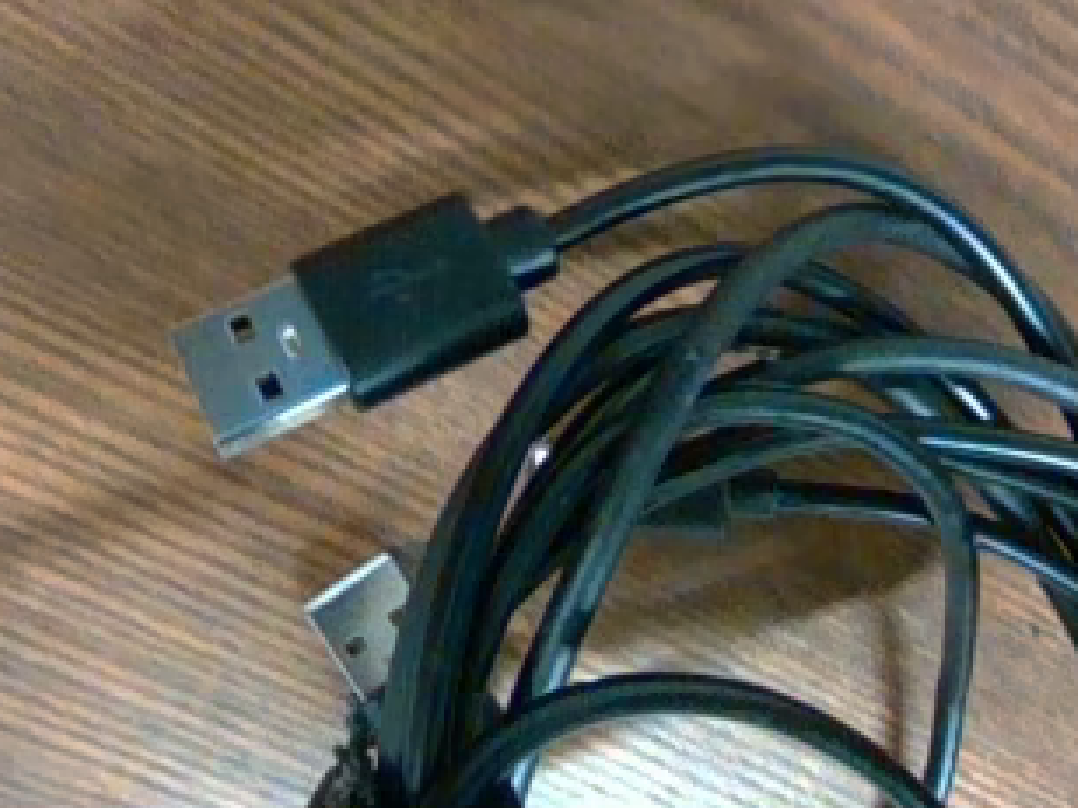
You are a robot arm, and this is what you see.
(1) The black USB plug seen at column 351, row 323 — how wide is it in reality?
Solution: 17 millimeters.
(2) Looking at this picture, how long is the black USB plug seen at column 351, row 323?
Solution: 40 millimeters.
